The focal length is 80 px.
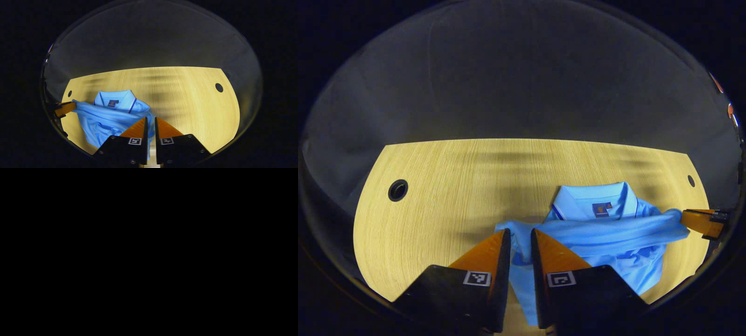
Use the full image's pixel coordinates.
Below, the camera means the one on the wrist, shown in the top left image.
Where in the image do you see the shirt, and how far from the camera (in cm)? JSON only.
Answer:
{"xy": [109, 116], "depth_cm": 20.3}

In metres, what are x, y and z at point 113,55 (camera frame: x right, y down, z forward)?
(-0.159, -0.150, 0.275)

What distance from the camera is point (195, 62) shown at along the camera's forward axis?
0.32m

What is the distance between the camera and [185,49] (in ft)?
0.84

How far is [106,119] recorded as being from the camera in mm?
196

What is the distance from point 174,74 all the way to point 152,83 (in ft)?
0.39

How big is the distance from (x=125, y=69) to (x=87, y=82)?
26.4 centimetres

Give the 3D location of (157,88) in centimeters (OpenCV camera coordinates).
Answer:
(3.2, 1.1, 28.7)

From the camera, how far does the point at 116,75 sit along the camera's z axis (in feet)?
1.15

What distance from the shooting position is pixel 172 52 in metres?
0.28

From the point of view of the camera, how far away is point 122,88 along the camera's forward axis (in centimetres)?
29.9

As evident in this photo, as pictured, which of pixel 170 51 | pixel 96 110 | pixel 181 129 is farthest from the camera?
pixel 170 51

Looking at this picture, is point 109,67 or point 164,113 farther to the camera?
point 109,67

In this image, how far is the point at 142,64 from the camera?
345 millimetres

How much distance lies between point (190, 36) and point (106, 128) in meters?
0.49

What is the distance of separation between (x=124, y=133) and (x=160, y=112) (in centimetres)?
16.3

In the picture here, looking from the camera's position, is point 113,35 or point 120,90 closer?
point 113,35

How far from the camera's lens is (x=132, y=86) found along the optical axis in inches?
11.92
